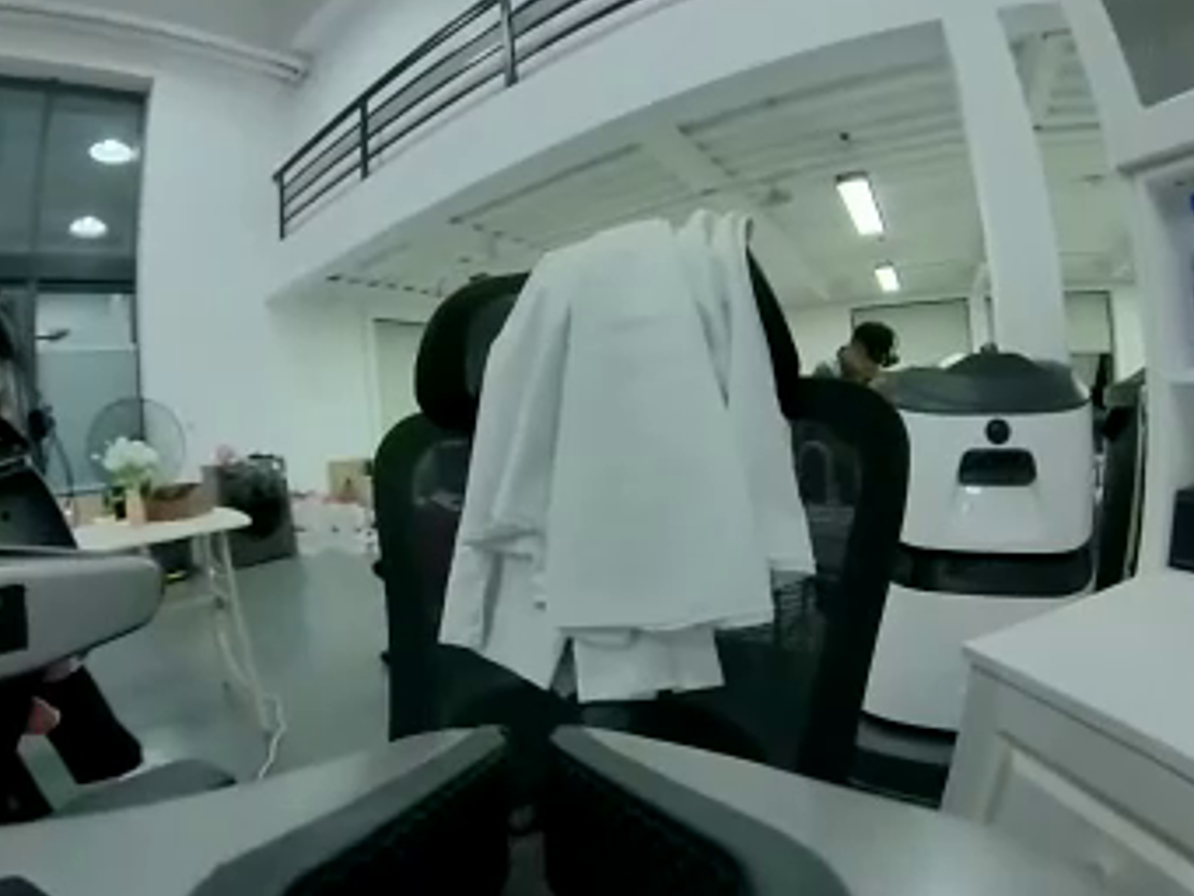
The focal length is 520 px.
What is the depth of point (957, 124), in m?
2.226
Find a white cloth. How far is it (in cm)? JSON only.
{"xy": [628, 509], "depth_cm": 38.9}
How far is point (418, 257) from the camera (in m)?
4.501
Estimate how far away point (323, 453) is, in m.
4.854
